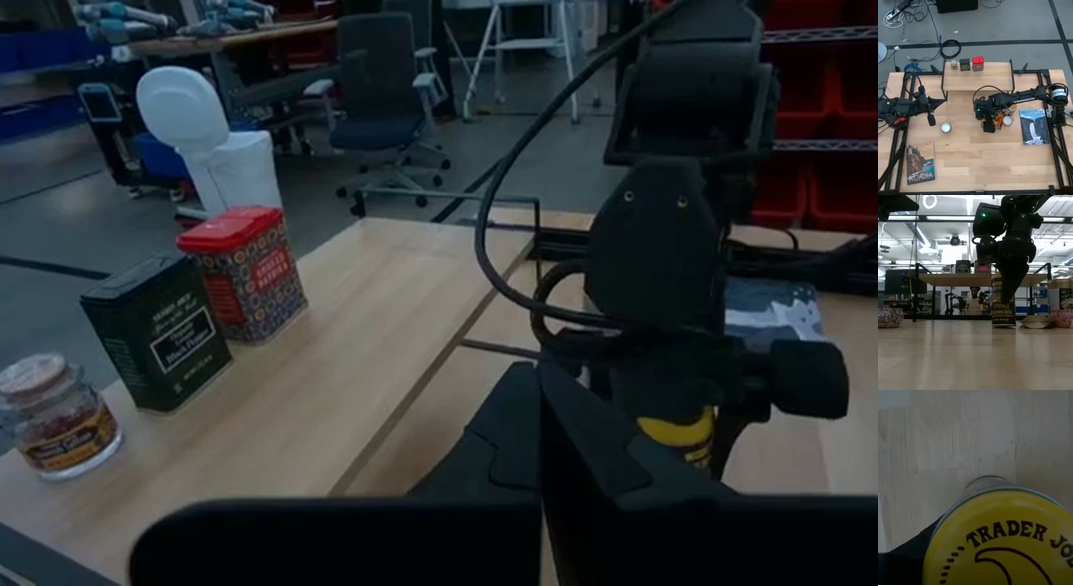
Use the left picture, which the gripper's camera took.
Give me the range from the camera to the red tin at <246, 267>. Use a full sentence. -> In camera coordinates, the red tin at <246, 267> has a depth of 35.2 centimeters.
depth of the dark tin at <153, 330>
Use a full sentence. -> The dark tin at <153, 330> lies at roughly 29.7 centimeters from the camera.
Next: overall length of the dark tin at <153, 330>. Use a full sentence. -> Lengthwise, the dark tin at <153, 330> comes in at around 8.4 centimeters.
